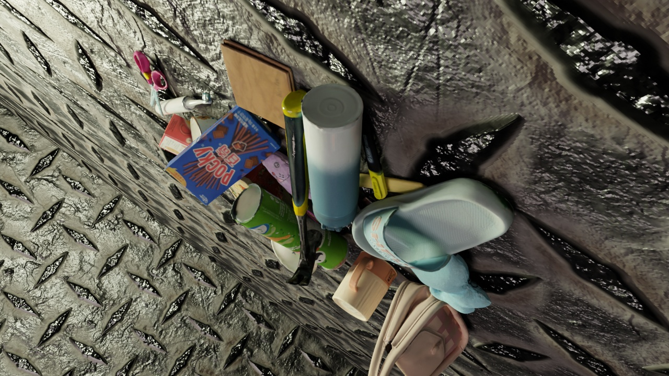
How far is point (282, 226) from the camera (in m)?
0.797
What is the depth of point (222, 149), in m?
0.698
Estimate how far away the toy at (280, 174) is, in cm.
76.3
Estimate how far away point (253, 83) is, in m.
0.589
